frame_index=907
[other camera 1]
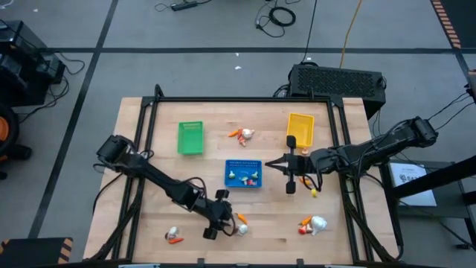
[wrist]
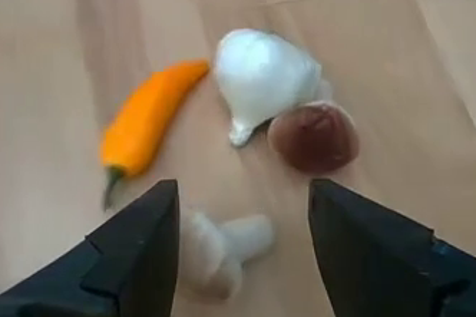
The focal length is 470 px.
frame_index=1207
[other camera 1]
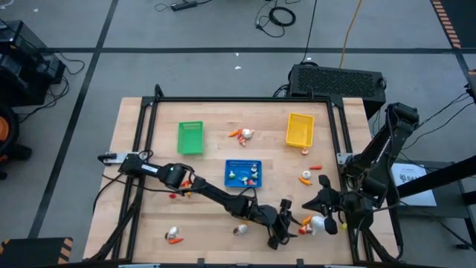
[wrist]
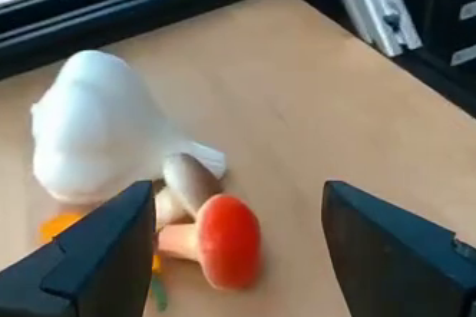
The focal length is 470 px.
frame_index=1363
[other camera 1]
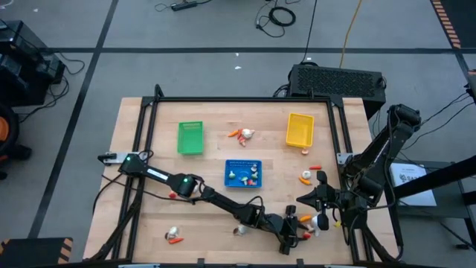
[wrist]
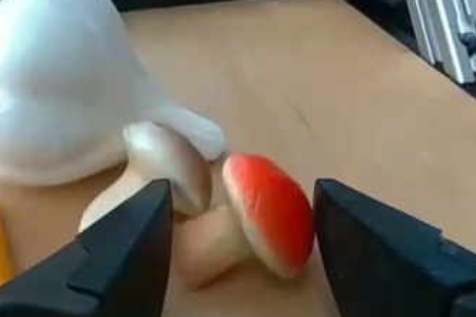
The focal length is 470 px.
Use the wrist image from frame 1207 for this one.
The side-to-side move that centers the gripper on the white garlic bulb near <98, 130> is 4.7cm left.
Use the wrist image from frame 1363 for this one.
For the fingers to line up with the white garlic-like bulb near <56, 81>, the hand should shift 4.5cm left.
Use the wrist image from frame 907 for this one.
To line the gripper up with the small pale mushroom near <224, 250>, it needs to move 0.4cm left.
